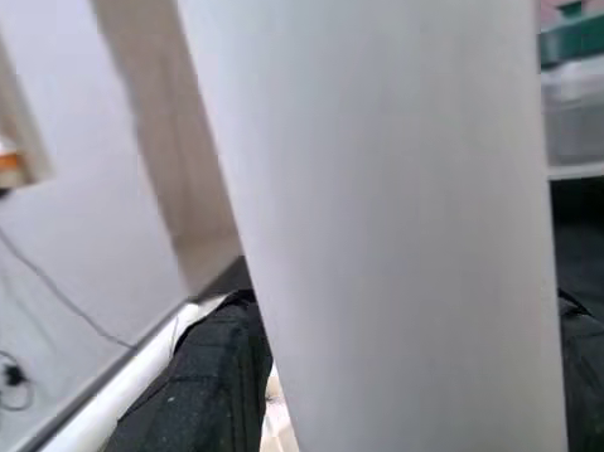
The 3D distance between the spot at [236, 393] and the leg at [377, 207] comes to 3.5 cm.
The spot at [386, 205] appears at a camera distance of 5.5 cm.
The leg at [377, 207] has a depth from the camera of 5.5 cm.
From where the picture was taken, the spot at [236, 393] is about 7.2 cm away.
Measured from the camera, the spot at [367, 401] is 6.0 cm away.
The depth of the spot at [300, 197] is 5.8 cm.
